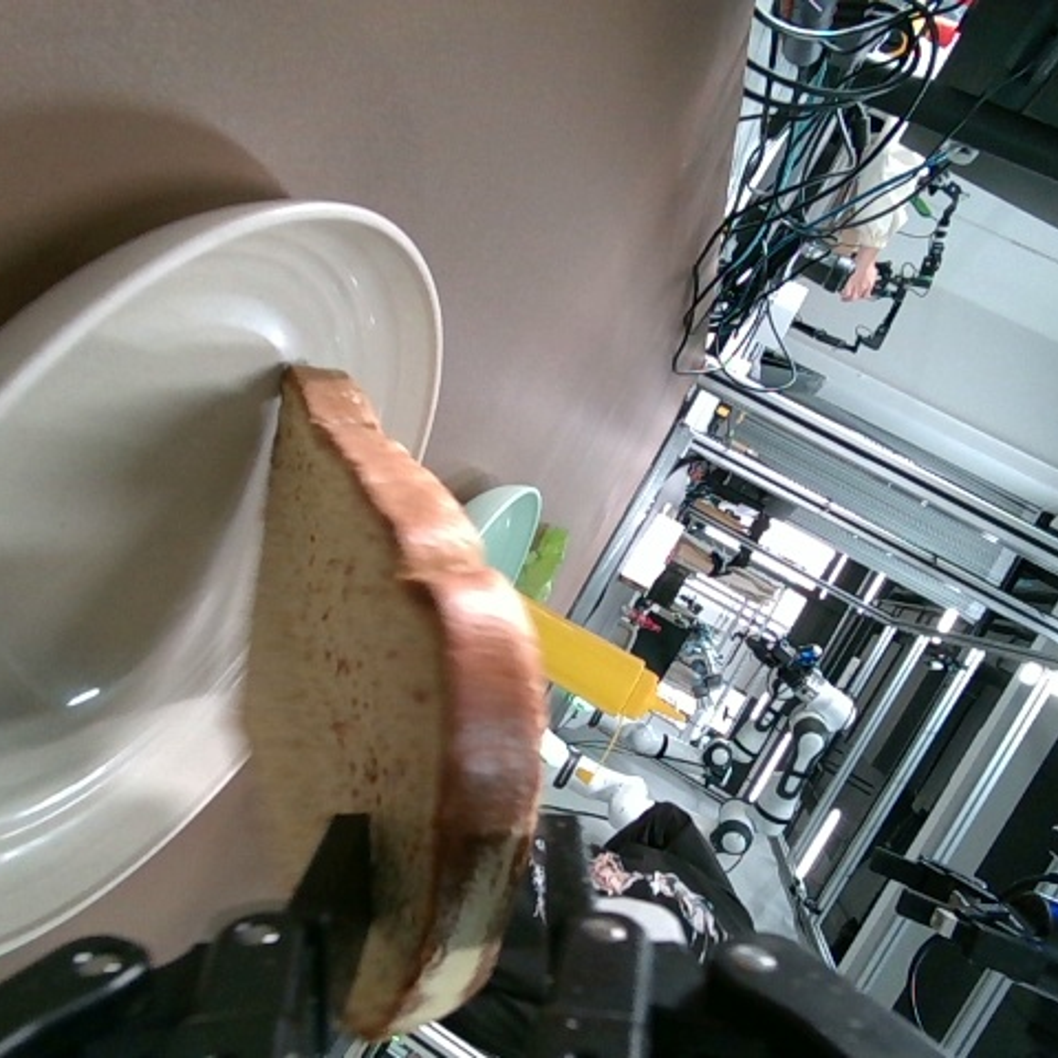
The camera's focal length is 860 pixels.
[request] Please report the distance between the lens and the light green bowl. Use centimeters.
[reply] approx. 52.5 cm
